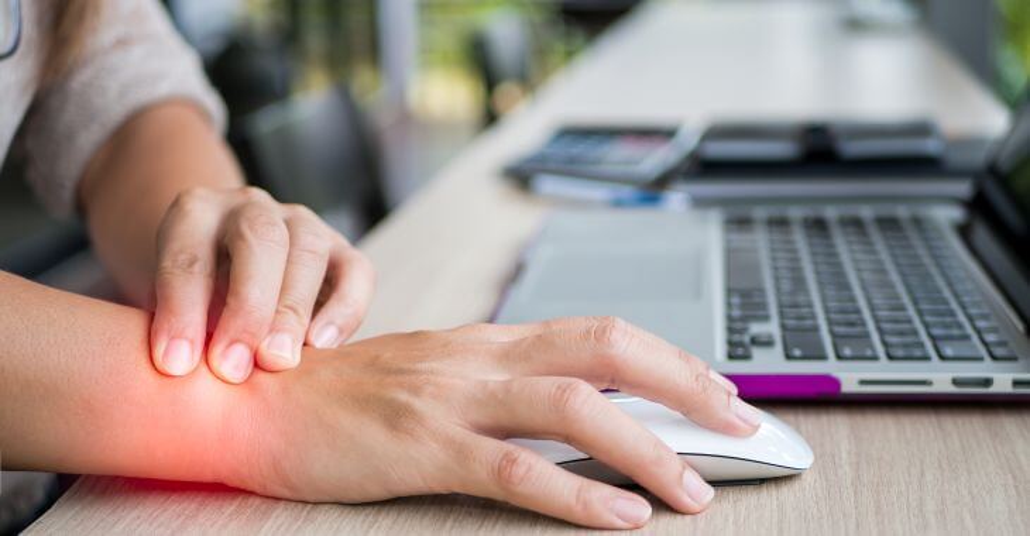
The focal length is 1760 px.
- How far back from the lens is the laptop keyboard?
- Depth: 0.749 metres.
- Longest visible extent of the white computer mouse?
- My estimate is 0.104 metres.
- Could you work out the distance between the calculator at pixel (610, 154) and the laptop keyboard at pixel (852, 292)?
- Best guess: 0.357 metres.
